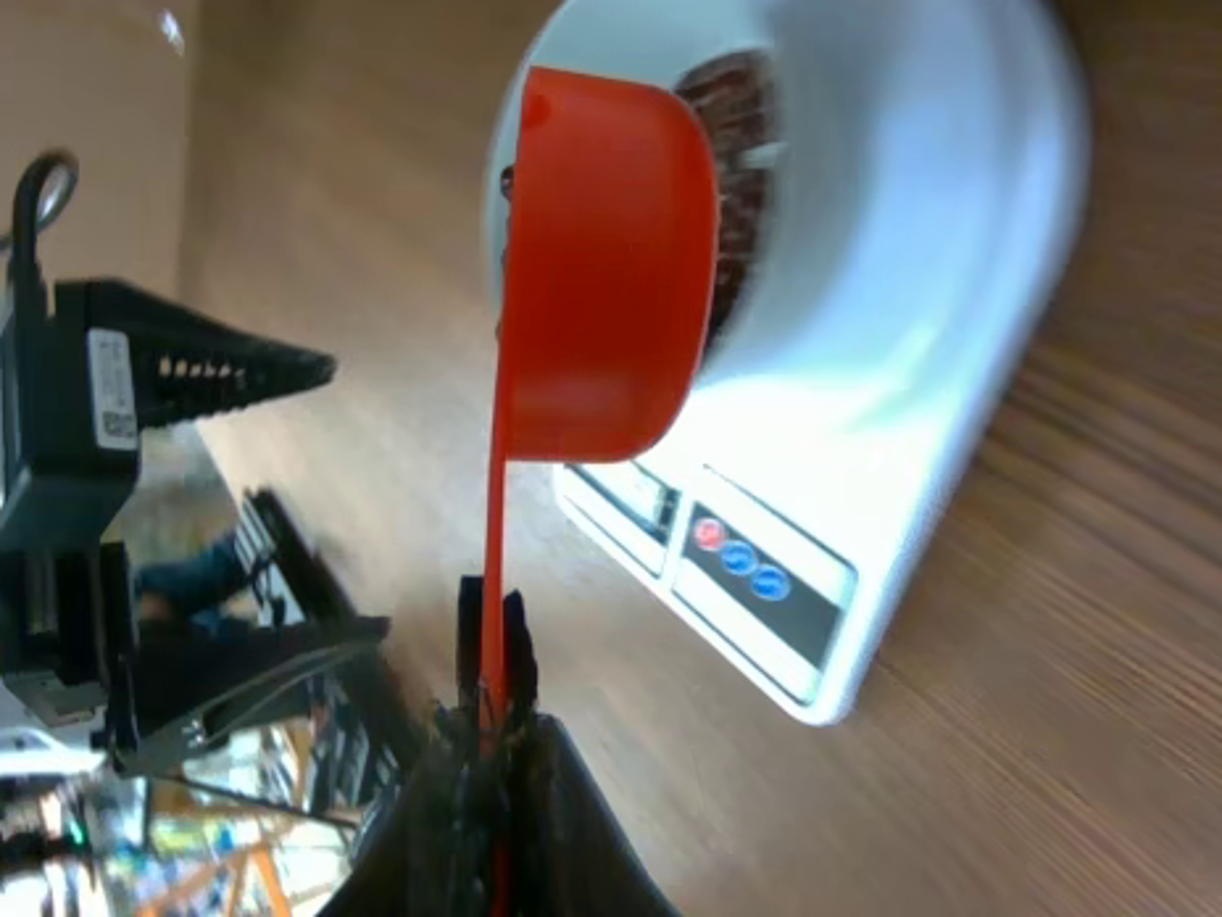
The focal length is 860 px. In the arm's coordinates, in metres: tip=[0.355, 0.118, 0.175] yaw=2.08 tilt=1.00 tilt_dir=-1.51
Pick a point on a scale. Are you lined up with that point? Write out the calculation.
Scale: pixel (765, 520)
Where the gripper would land if lowered vertically: (1151, 568)
Offset right in the image: about -0.098 m
Offset up in the image: about 0.001 m
Image right, in the arm's axes = (cos(yaw), sin(yaw)) = (cos(2.08), sin(2.08)) = (-0.487, 0.873)
Image up, in the arm's axes = (-sin(yaw), cos(yaw)) = (-0.873, -0.487)
Move = offset right * image right + offset up * image up = -0.098 * (-0.487, 0.873) + 0.001 * (-0.873, -0.487) = (0.047, -0.086) m
Target = tip + move = (0.355, 0.118) + (0.047, -0.086) = (0.402, 0.032) m
Length of the move = sqrt(0.047^2 + (-0.086)^2) = 0.098 m
Lined up (within 0.02 m)? 0.098 >= 0.02, so no
